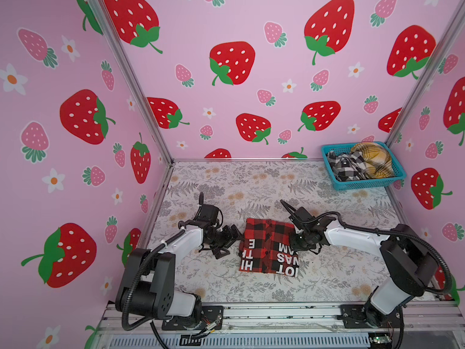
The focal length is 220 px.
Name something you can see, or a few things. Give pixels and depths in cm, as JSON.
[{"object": "black white plaid shirt", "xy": [345, 168], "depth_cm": 106.4}, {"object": "yellow plaid shirt", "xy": [378, 159], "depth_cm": 108.1}, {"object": "teal plastic basket", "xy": [399, 174], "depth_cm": 106.3}]
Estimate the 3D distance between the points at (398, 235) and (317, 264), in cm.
42.7
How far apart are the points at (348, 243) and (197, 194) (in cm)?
76.0
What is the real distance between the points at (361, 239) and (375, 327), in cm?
40.2
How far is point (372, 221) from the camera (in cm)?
99.6
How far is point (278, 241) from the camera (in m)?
0.885
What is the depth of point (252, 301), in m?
0.791
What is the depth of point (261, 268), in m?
0.828
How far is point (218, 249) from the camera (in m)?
0.803
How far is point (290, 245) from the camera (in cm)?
79.9
